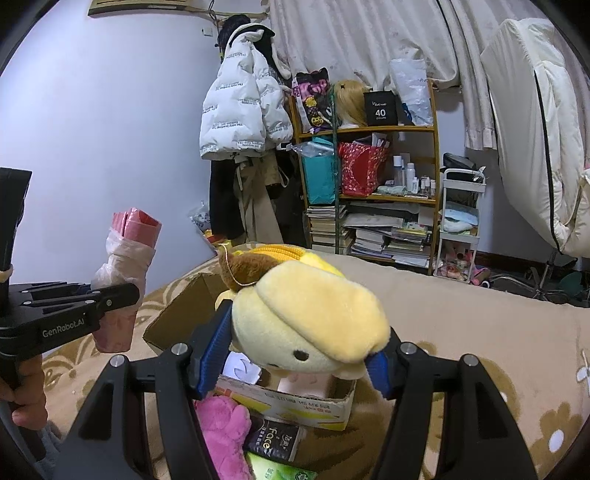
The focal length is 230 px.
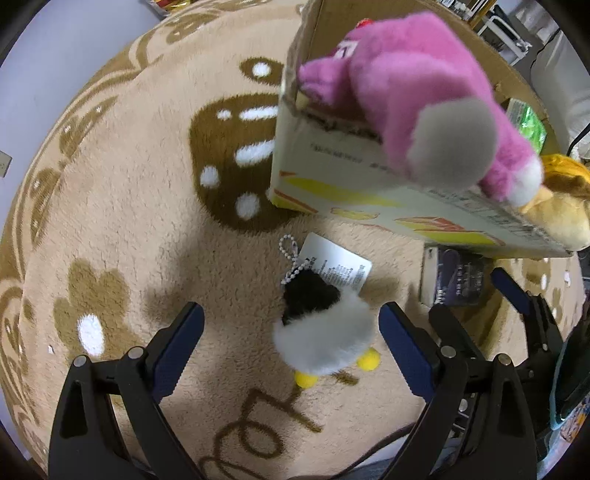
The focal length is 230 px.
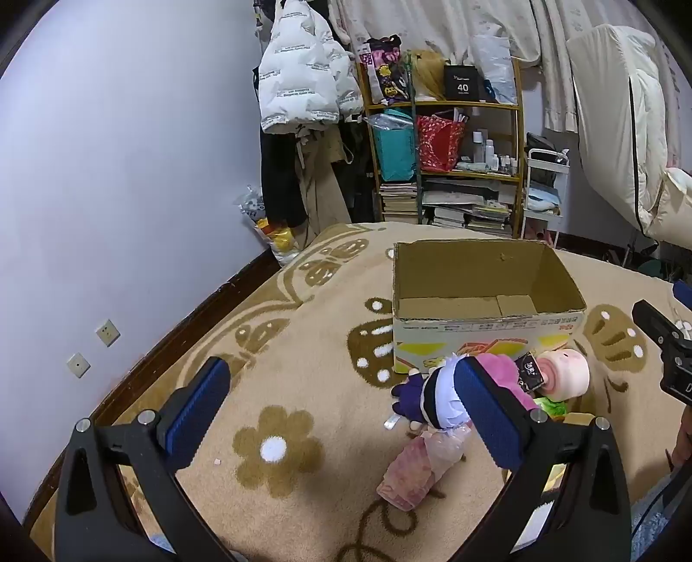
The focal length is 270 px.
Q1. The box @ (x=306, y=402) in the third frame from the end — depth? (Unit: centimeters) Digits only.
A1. 15.4

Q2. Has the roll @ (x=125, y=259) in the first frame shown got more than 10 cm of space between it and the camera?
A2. yes

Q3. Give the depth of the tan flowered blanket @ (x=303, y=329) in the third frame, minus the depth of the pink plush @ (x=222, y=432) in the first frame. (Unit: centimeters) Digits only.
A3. 25.6

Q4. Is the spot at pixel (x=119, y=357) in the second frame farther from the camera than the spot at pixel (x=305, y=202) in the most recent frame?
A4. no

